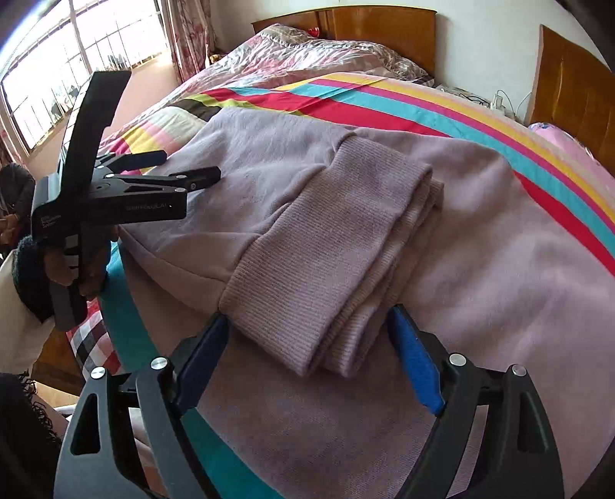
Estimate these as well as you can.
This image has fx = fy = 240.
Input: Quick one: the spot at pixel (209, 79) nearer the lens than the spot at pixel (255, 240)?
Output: no
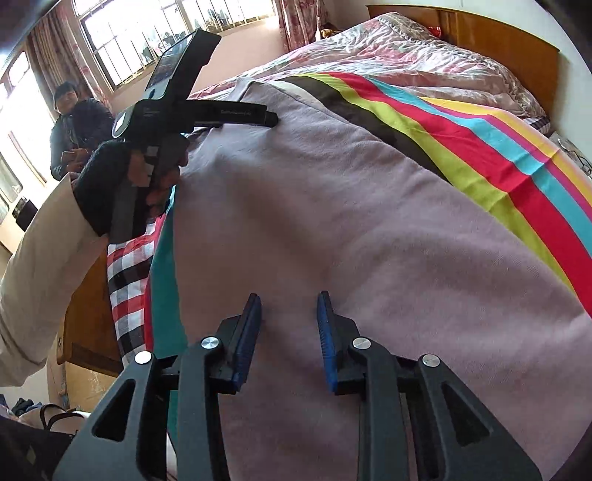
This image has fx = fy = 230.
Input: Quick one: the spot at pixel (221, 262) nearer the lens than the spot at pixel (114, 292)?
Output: yes
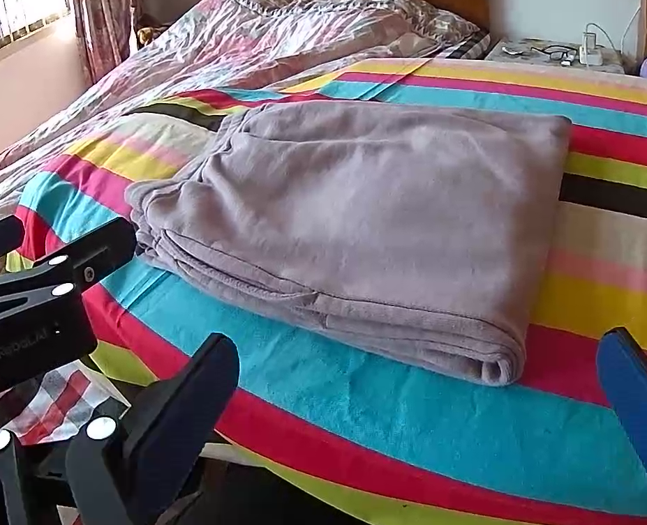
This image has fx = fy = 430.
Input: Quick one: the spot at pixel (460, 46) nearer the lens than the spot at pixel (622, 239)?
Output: no
